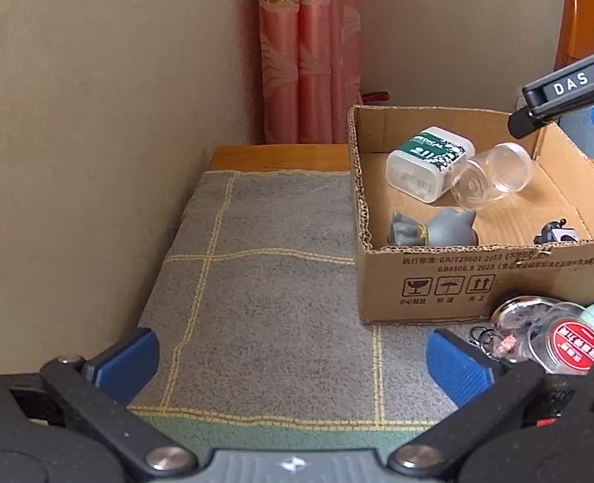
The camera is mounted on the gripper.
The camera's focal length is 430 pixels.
3D distance between the wall at column 13, row 135 and the red-lidded jar at column 575, row 343: 37.3 cm
the round tin at column 521, row 320 to the red-lidded jar at column 575, row 343 depth separation: 3.9 cm
far object the box at column 498, row 277 vs the wall at column 13, row 135: the box
pixel column 168, row 305 distance from viewpoint: 33.8 cm
pixel column 390, row 397 or pixel column 423, row 137 farther away: pixel column 423, row 137
